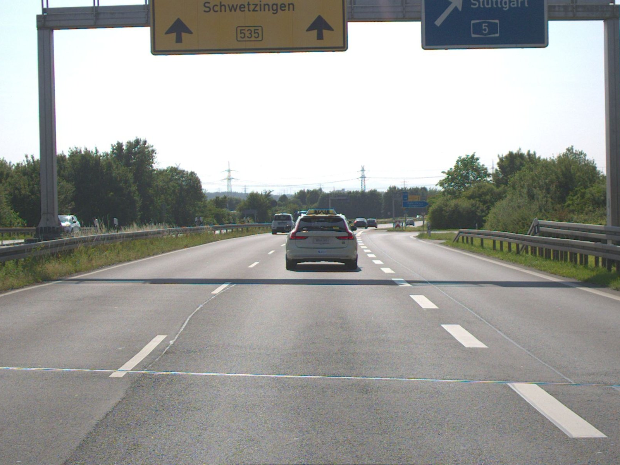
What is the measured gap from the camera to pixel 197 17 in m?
35.3

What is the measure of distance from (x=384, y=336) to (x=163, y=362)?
11.8 feet

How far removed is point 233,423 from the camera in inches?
375

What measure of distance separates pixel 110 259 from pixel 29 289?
473 inches

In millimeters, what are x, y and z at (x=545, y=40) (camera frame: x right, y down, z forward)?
(6239, -5059, 35119)

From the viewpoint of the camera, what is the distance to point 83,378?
1209 centimetres

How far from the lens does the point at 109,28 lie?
3564 cm

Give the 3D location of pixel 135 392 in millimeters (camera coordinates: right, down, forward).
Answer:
(-1470, 1339, 11201)

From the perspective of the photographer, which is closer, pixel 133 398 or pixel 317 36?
pixel 133 398

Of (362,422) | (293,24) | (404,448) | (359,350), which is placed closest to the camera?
(404,448)

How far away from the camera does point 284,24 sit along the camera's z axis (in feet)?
116

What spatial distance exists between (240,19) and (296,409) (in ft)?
85.2

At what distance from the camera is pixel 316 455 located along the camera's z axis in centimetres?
832

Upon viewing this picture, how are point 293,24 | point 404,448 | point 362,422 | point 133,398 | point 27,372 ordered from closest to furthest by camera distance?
point 404,448 → point 362,422 → point 133,398 → point 27,372 → point 293,24

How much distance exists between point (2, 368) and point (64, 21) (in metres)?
24.2

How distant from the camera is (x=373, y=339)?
51.8 ft

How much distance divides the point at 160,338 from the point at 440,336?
133 inches

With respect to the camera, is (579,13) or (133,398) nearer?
(133,398)

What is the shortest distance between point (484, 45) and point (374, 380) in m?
24.3

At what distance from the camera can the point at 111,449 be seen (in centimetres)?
847

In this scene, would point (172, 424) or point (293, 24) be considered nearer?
point (172, 424)

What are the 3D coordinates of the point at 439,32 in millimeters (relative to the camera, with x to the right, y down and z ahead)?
(3437, -5270, 35187)

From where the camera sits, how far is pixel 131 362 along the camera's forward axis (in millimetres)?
13417
